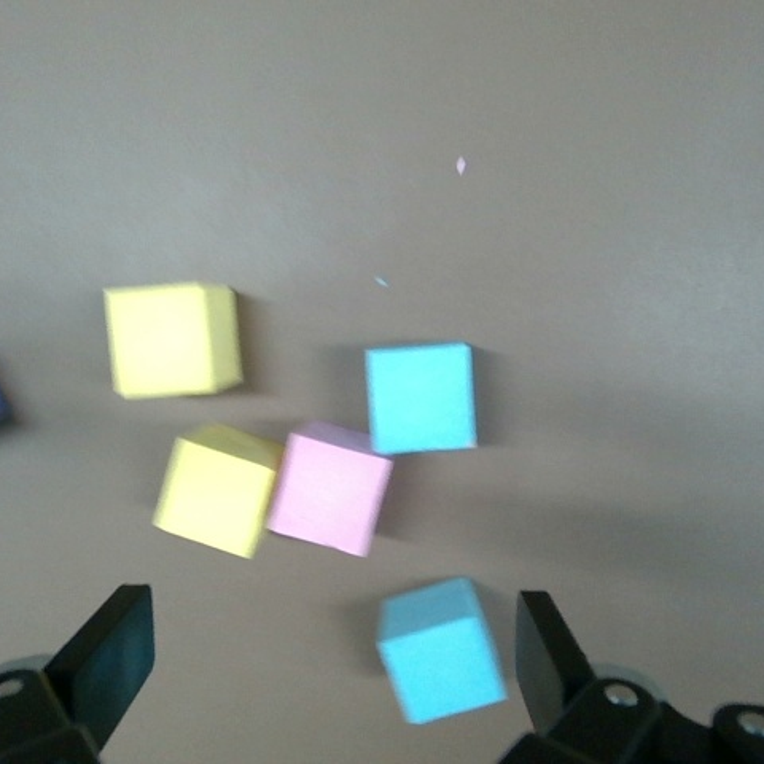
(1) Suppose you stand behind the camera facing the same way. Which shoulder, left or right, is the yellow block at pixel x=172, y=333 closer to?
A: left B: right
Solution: A
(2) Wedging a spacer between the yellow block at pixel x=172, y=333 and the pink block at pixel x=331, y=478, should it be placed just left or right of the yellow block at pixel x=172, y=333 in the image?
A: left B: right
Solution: B
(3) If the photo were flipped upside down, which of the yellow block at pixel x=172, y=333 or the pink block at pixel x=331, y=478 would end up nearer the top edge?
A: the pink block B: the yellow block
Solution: A
